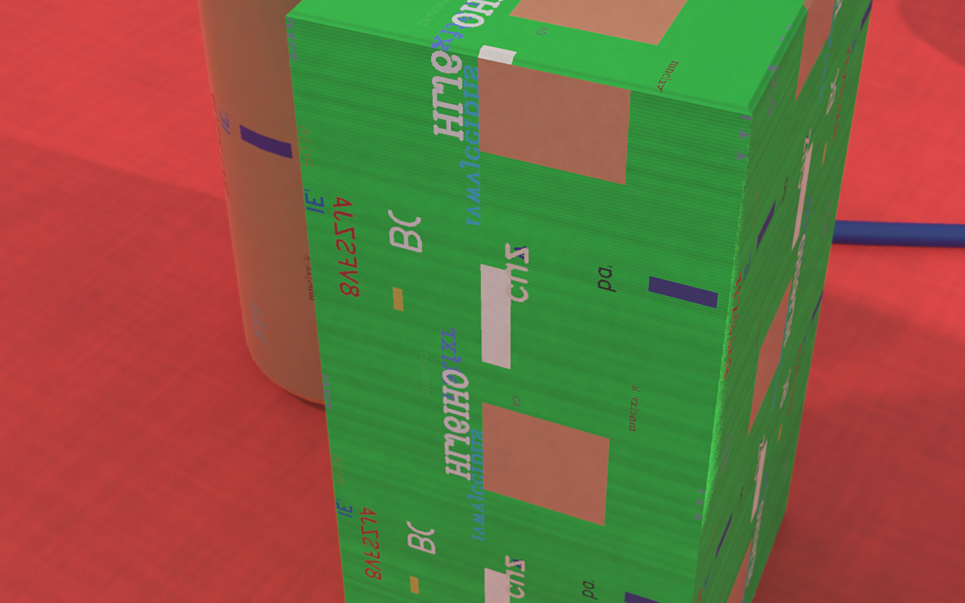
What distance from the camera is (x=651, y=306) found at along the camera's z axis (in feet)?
0.68

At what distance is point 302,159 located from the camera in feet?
0.71

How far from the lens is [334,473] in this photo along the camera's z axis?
0.846ft

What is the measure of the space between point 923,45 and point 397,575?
31.5cm

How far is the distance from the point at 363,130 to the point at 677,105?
46mm

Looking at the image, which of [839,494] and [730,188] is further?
[839,494]

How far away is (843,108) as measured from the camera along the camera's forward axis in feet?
0.86

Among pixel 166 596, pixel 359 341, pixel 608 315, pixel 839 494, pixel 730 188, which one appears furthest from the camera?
pixel 839 494

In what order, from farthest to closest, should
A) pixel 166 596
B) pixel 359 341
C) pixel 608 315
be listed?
pixel 166 596 → pixel 359 341 → pixel 608 315

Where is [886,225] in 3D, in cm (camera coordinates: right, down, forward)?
(11.0, -2.1, 41.8)

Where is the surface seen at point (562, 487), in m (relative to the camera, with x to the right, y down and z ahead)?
(0.012, 0.029, 0.237)

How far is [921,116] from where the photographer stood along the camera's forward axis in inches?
18.59

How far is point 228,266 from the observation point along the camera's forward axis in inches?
16.46

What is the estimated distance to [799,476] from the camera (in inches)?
13.99

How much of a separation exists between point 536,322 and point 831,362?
18.6cm

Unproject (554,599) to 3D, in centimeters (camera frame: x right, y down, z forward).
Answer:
(1.2, 4.9, 25.4)

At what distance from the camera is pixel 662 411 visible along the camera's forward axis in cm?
21.8

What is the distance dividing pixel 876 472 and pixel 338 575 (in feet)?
0.41

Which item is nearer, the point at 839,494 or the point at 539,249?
the point at 539,249

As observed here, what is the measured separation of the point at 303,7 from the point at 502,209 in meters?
0.04

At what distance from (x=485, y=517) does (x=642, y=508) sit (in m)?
0.03

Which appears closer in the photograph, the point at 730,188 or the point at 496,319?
the point at 730,188

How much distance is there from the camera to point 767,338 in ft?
0.81
